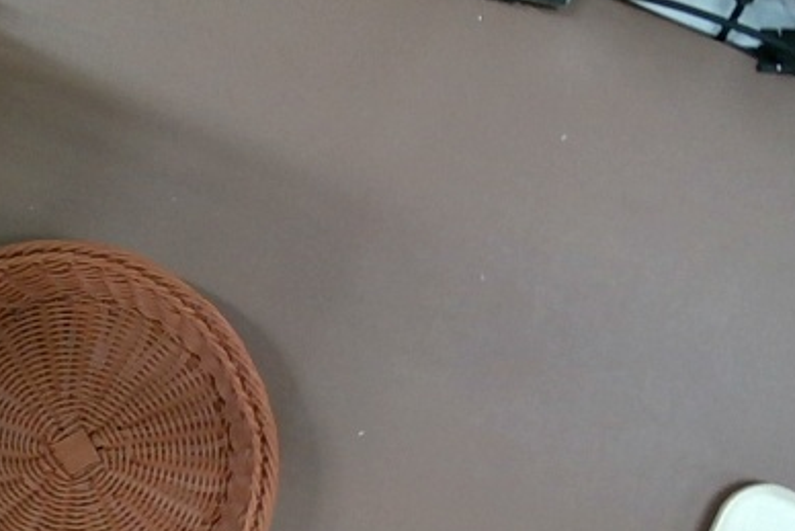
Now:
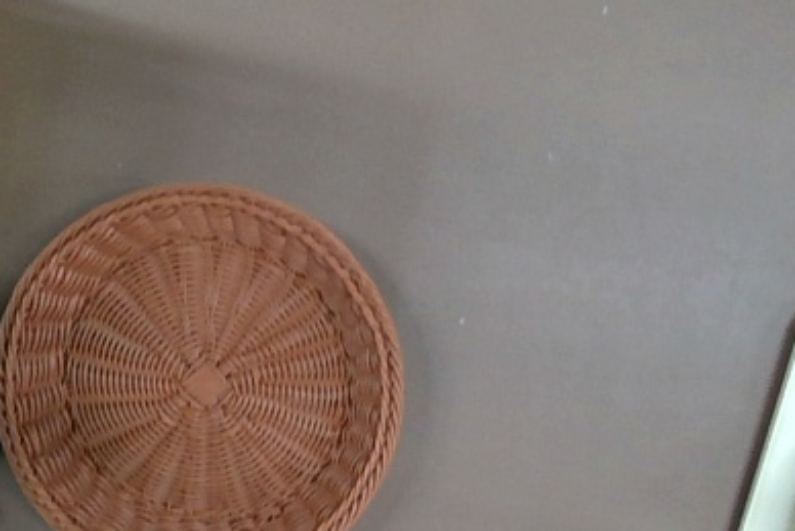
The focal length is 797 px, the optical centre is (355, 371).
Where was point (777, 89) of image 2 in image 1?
[734, 249]
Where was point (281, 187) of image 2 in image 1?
[195, 260]
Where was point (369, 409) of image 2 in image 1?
[240, 510]
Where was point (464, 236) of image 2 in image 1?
[378, 345]
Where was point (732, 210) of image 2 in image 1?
[668, 367]
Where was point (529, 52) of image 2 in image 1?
[478, 166]
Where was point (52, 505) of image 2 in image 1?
out of view
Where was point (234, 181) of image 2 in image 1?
[147, 245]
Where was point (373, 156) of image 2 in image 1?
[297, 245]
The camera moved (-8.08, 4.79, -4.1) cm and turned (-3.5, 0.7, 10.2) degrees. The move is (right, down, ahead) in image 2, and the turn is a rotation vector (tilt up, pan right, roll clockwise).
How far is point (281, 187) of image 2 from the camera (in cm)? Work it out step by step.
Match in image 1: (195, 260)
Lens distortion: small
With the camera's turn undone = (195, 260) rotated by (3.5, -0.7, -10.2) degrees = (162, 241)
Shift in x = 162 - 281 = -119 px
Pixels from centre = 162 - 355 = -193 px
Depth = (focal length * move right - pixels from centre * move ahead) / shift = (797 * (-8.08) - (-193) * (-4.1)) / (-119) = (-6439.76 - 791.3) / (-119) = -7231.06 / (-119) = 60.8 cm
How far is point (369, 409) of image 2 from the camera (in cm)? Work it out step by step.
Match in image 1: (240, 510)
Lens distortion: small
With the camera's turn undone = (240, 510) rotated by (3.5, -0.7, -10.2) degrees = (253, 480)
Shift in x = 253 - 369 = -116 px
Pixels from centre = 253 - 355 = -102 px
Depth = (focal length * move right - pixels from centre * move ahead) / shift = (797 * (-8.08) - (-102) * (-4.1)) / (-116) = (-6439.76 - 418.2) / (-116) = -6857.96 / (-116) = 59.1 cm
